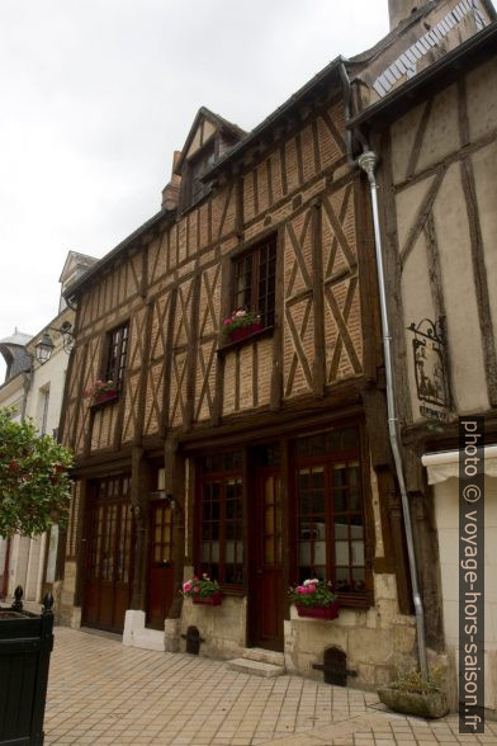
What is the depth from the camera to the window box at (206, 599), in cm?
694.1
